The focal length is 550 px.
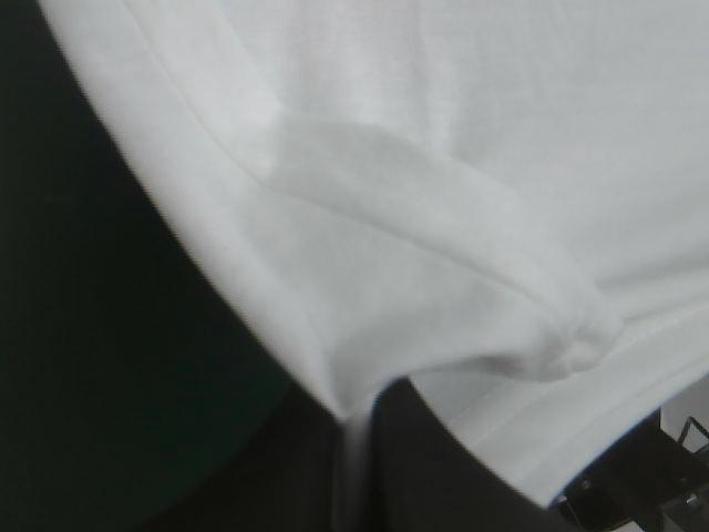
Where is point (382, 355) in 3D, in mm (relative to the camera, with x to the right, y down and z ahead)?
(7, 23, 110)

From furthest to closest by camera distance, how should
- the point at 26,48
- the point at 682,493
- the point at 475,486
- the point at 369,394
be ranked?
the point at 682,493 > the point at 26,48 > the point at 369,394 > the point at 475,486

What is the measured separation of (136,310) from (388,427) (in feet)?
0.37

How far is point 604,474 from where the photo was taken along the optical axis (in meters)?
0.32

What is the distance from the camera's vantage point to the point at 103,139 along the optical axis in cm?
15.3

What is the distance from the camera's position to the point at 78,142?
0.496 feet

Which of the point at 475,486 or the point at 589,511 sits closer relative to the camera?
the point at 475,486

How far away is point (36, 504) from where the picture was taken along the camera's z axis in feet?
0.60

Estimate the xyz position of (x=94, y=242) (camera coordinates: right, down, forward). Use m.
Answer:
(-0.074, 0.001, 0.161)

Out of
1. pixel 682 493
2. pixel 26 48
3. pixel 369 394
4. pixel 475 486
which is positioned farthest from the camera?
pixel 682 493

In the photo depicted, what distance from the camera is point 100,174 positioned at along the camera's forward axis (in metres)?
0.15

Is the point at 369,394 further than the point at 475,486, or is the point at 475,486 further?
the point at 369,394

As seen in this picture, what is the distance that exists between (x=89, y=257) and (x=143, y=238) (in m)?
0.02

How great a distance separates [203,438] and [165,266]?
66 millimetres

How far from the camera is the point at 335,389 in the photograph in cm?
9.5

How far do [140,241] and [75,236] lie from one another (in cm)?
1.7

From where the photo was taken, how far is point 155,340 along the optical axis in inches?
6.91

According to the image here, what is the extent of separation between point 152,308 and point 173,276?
1.2 cm

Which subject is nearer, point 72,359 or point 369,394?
point 369,394

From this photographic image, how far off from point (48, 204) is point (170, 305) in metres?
0.04

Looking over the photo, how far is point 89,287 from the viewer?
0.539 ft

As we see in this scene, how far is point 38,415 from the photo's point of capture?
0.17 m

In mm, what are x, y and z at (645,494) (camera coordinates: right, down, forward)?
(157, 136, 294)
